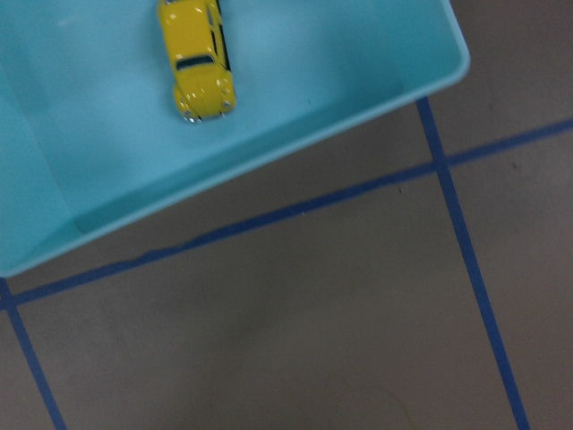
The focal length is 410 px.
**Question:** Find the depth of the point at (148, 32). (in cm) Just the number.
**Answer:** 34.2

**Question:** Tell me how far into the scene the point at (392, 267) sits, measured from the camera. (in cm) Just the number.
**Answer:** 34.8

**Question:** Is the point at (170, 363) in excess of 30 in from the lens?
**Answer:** no

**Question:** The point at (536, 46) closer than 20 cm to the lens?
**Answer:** no

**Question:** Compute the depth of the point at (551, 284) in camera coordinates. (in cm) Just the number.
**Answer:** 34.3

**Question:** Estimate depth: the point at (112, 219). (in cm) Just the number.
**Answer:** 35.4

